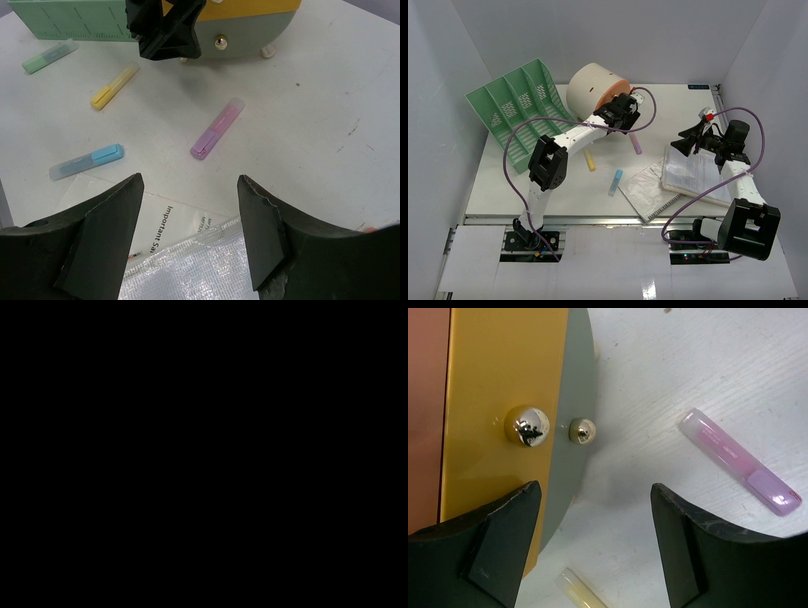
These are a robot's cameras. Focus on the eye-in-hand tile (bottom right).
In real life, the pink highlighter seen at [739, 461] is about 0.116 m long.
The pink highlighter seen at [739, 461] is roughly 0.024 m across.
